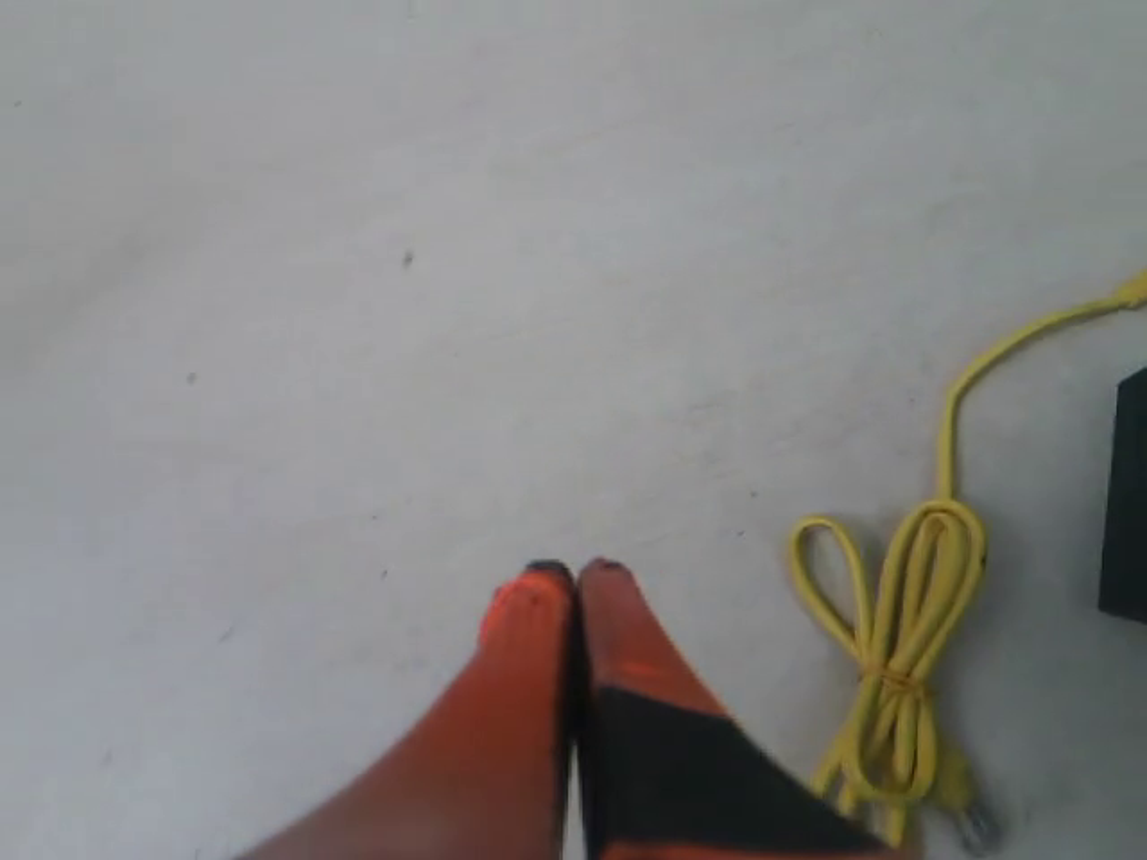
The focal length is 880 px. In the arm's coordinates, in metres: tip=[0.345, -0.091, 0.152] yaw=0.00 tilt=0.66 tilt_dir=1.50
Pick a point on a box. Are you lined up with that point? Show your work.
Box: at (1128, 520)
Going straight down, the gripper lands at: (549, 648)
Offset right in the picture: about 0.181 m
Offset up in the picture: about 0.039 m
Picture right, in the arm's axes = (cos(yaw), sin(yaw)) = (cos(0.00), sin(0.00)) = (1.000, 0.000)
Picture up, in the arm's axes = (-sin(yaw), cos(yaw)) = (0.000, 1.000)
Move = offset right * picture right + offset up * picture up = 0.181 * (1.000, 0.000) + 0.039 * (0.000, 1.000) = (0.181, 0.039) m
Target = tip + move = (0.345, -0.091) + (0.181, 0.039) = (0.526, -0.052) m
Distance to move = sqrt(0.181^2 + 0.039^2) = 0.185 m
Lined up (within 0.02 m)? 0.185 >= 0.02, so no
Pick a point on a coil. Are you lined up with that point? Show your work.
Coil: at (900, 619)
Going straight down, the gripper lands at: (549, 648)
Offset right in the picture: about 0.107 m
Offset up in the picture: about 0.009 m
Picture right, in the arm's axes = (cos(yaw), sin(yaw)) = (cos(0.00), sin(0.00)) = (1.000, 0.000)
Picture up, in the arm's axes = (-sin(yaw), cos(yaw)) = (0.000, 1.000)
Move = offset right * picture right + offset up * picture up = 0.107 * (1.000, 0.000) + 0.009 * (0.000, 1.000) = (0.107, 0.009) m
Target = tip + move = (0.345, -0.091) + (0.107, 0.009) = (0.452, -0.082) m
Distance to move = sqrt(0.107^2 + 0.009^2) = 0.107 m
Lined up (within 0.02 m)? 0.107 >= 0.02, so no
